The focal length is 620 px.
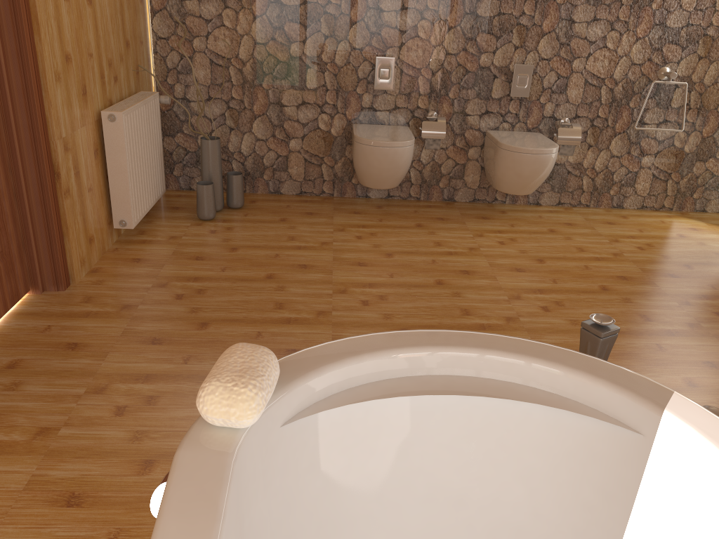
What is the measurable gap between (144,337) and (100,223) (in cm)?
94

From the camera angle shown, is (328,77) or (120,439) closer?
(120,439)

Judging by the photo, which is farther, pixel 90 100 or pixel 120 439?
pixel 90 100

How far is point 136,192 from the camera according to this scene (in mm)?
3264

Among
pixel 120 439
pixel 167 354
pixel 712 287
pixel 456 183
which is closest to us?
pixel 120 439

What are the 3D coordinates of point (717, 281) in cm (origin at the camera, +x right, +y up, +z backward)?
(189, -6, -329)

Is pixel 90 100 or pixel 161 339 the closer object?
pixel 161 339

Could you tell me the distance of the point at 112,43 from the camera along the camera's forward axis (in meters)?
3.19

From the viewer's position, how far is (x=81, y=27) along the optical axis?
2787 mm

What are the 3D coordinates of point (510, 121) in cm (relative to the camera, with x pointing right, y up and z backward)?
(99, 97, -409)

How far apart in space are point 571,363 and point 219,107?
3.37 metres

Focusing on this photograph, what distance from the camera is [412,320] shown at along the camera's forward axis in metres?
2.70

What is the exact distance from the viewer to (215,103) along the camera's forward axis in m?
3.98

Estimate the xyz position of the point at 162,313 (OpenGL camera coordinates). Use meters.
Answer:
(-0.83, -0.19, -2.64)

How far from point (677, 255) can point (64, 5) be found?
3394 millimetres

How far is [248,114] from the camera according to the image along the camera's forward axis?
4.01 m

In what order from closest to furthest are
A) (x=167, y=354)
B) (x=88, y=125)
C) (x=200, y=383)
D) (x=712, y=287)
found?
(x=200, y=383)
(x=167, y=354)
(x=88, y=125)
(x=712, y=287)

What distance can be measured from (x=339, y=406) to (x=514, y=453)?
369 mm

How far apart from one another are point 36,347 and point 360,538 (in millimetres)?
1686

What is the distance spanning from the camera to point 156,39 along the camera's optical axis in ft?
12.5

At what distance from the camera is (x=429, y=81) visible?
3.97m

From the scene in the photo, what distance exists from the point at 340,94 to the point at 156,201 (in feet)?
4.37

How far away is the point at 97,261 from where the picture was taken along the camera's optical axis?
309 cm
